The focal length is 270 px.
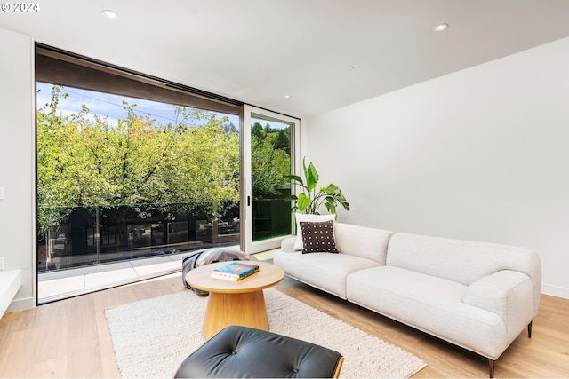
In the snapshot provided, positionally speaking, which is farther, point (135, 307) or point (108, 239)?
point (108, 239)

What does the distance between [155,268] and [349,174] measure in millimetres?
3541

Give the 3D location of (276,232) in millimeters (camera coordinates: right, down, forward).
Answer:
(-146, 827, 5270)

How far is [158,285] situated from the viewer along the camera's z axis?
10.7ft

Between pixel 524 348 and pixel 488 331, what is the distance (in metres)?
0.68

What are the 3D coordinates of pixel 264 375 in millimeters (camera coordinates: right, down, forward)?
(-83, 776, 1130)

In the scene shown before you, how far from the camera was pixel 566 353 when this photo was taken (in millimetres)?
1874

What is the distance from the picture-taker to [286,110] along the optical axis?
5.11m

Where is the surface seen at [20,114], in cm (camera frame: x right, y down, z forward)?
(-250, -71, 257)

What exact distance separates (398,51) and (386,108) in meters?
1.46

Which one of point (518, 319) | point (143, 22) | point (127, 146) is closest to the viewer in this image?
point (518, 319)

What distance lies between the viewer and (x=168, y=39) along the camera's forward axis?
8.65 feet

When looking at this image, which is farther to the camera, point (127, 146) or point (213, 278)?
point (127, 146)

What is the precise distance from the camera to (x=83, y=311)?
2.54 m

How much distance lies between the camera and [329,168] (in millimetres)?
5270

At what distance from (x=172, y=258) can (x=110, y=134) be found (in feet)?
8.17

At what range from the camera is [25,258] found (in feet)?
8.50

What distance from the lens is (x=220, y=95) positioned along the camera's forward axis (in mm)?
4258

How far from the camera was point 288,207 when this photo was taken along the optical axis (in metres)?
5.50

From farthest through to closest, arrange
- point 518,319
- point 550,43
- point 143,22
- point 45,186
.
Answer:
point 45,186 > point 550,43 > point 143,22 > point 518,319

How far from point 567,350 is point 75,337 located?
3.61m

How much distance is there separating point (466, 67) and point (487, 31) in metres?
0.84

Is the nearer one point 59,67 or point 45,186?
point 59,67
